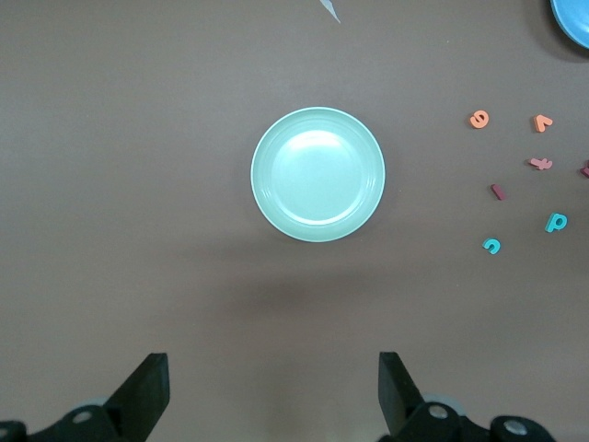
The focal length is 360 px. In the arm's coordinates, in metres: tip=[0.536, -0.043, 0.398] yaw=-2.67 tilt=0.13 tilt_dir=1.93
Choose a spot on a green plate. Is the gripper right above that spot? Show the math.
Green plate: pixel (317, 163)
Spot straight below the gripper: (293, 211)
Gap right in the image ≈ 0.038 m
Gap up in the image ≈ 0.072 m
Image right, in the arm's axes = (cos(yaw), sin(yaw)) = (cos(-2.67), sin(-2.67)) = (-0.891, -0.454)
Image up, in the arm's axes = (-sin(yaw), cos(yaw)) = (0.454, -0.891)
Move = gap right × image right + gap up × image up = 0.038 × (-0.891, -0.454) + 0.072 × (0.454, -0.891) = (-0.001, -0.081) m
Goal = tip + move = (0.536, -0.043) + (-0.001, -0.081) = (0.535, -0.124) m
Length of the move = √((-0.001)² + (-0.081)²) = 0.081 m
Lined up (within 0.02 m)? 0.081 ≥ 0.02, so no
